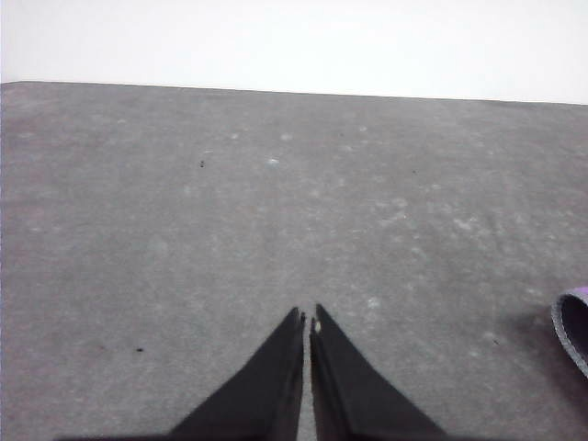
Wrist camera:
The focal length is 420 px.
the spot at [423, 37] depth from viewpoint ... 25.8in
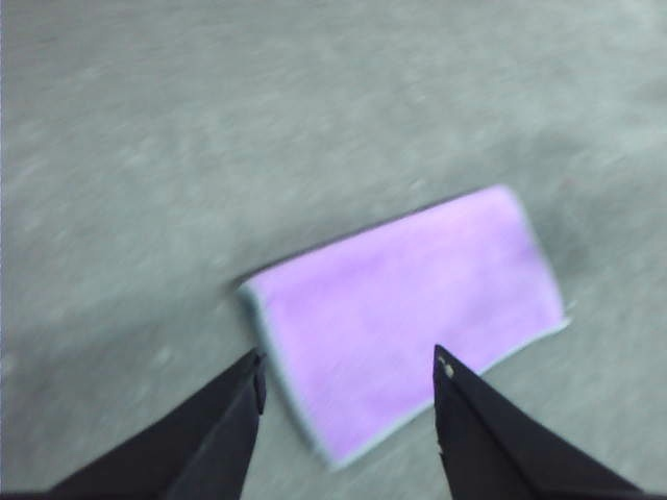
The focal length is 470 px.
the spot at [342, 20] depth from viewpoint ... 17.3in
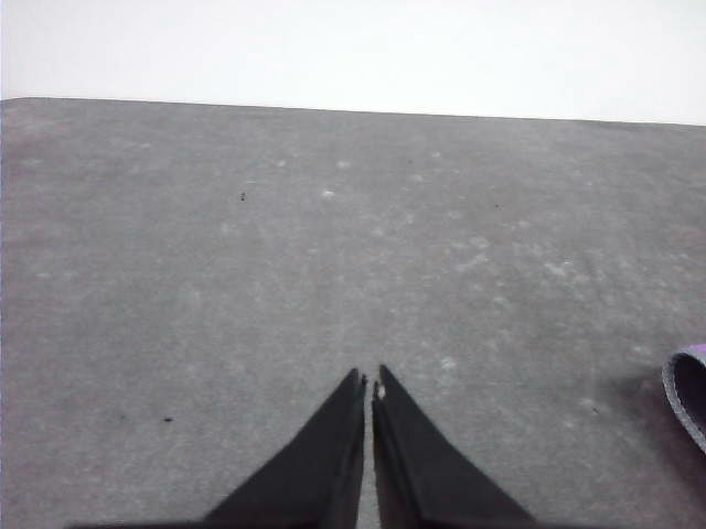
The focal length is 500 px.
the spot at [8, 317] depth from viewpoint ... 11.8in
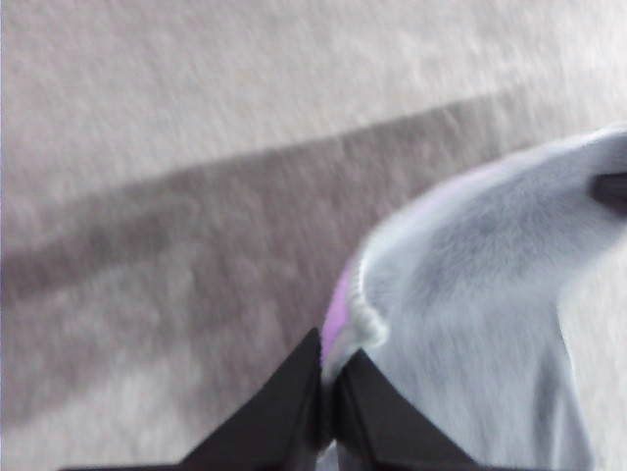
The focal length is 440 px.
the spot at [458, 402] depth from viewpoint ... 8.9in
